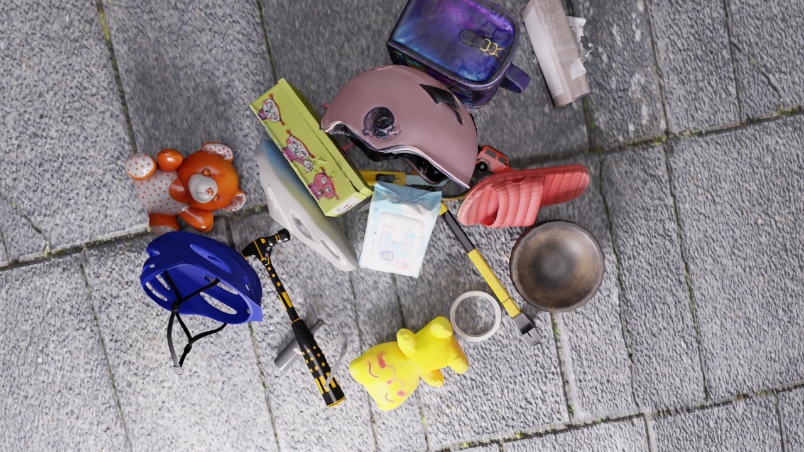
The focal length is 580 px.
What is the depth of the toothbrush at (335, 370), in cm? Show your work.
Edge pixels: (346, 347), (324, 387)
Actual size across the line of sight: about 7.7 cm
Size in pixels = sqrt((346 - 324)^2 + (387 - 347)^2) = 46 px
Distance from the camera = focal length * actual size / size in pixels = 580 * 7.7 / 46 = 97.1 cm
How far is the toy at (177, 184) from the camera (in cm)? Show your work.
Edge pixels: (137, 195), (239, 178)
Actual size across the line of sight: about 17.5 cm
Size in pixels = sqrt((239 - 137)^2 + (195 - 178)^2) = 103 px
Distance from the camera = focal length * actual size / size in pixels = 580 * 17.5 / 103 = 98.5 cm
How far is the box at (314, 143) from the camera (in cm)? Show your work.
Edge pixels: (268, 90), (352, 208)
Actual size across the line of sight: about 23.9 cm
Size in pixels = sqrt((352 - 268)^2 + (208 - 90)^2) = 145 px
Distance from the camera = focal length * actual size / size in pixels = 580 * 23.9 / 145 = 95.6 cm
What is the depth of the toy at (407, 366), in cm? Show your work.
Edge pixels: (353, 377), (453, 330)
Actual size across the line of sight: about 19.5 cm
Size in pixels = sqrt((453 - 353)^2 + (377 - 330)^2) = 110 px
Distance from the camera = focal length * actual size / size in pixels = 580 * 19.5 / 110 = 102.8 cm
